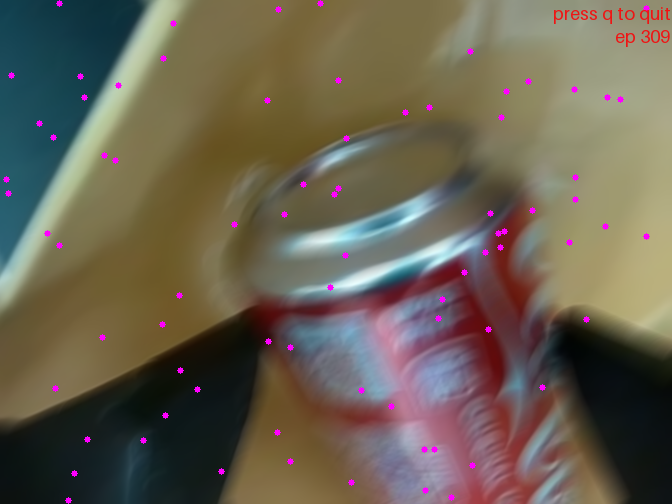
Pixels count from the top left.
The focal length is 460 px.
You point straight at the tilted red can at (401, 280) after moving 4 millimetres left and 25 millimetres up.
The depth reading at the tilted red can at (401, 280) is 76 millimetres.
